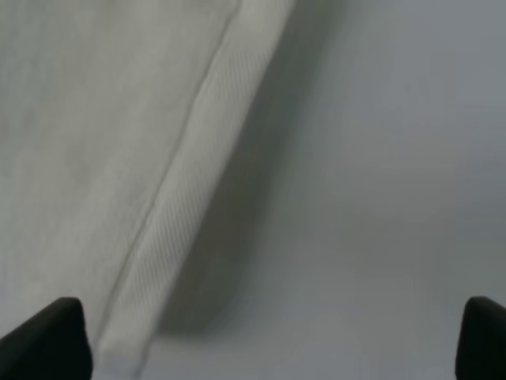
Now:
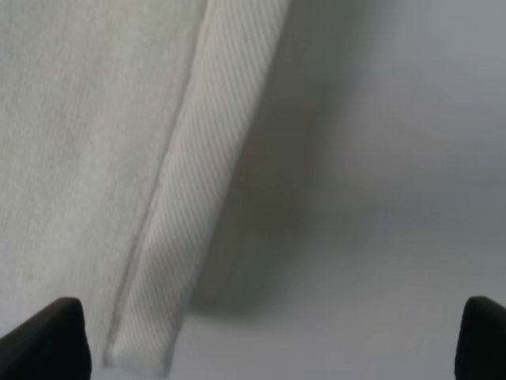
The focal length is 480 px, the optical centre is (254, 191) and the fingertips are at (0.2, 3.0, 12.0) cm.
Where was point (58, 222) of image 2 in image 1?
[66, 234]
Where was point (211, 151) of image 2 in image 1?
[197, 182]
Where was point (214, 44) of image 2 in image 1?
[204, 111]
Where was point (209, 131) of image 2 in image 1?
[197, 168]
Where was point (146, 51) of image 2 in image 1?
[154, 112]
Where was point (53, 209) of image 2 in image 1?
[63, 224]
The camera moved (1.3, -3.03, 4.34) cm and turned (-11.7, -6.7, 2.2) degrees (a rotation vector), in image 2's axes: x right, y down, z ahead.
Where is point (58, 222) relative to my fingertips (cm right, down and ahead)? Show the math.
Same point in image 1: (66, 234)
Lens distortion: small
With the camera's turn undone = (66, 234) rotated by (11.7, 6.7, -2.2) degrees = (128, 142)
Parallax in y = 142 - 222 = -80 px
Pixels from centre = 142 - 191 = -49 px
Depth = (focal length * move down - pixels from centre * move ahead) / parallax = (480 * (-3.03) - (-49) * 4.34) / (-80) = (-1454.4 - (-212.66)) / (-80) = -1241.74 / (-80) = 15.5 cm
Right of the camera = (x - centre x) * depth / focal length = (58 - 254) * 15.5 / 480 = -6.3 cm
Down from the camera = (y - centre y) * depth / focal length = (222 - 191) * 15.5 / 480 = 1.0 cm
Offset = (right, down, depth) - fingertips = (-6.3, 1.0, 15.5) - (0.2, 3.0, 12.0) = (-6.5, -2.0, 3.5) cm
Would closing now pinch that exact spot? no
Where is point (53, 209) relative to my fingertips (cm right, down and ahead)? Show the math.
Same point in image 1: (63, 224)
Lens distortion: small
With the camera's turn undone = (63, 224) rotated by (11.7, 6.7, -2.2) degrees = (124, 132)
Parallax in y = 132 - 209 = -77 px
Pixels from centre = 132 - 191 = -59 px
Depth = (focal length * move down - pixels from centre * move ahead) / parallax = (480 * (-3.03) - (-59) * 4.34) / (-77) = (-1454.4 - (-256.06)) / (-77) = -1198.34 / (-77) = 15.6 cm
Right of the camera = (x - centre x) * depth / focal length = (53 - 254) * 15.6 / 480 = -6.5 cm
Down from the camera = (y - centre y) * depth / focal length = (209 - 191) * 15.6 / 480 = 0.6 cm
Offset = (right, down, depth) - fingertips = (-6.5, 0.6, 15.6) - (0.2, 3.0, 12.0) = (-6.7, -2.4, 3.6) cm
Would closing now pinch that exact spot? no
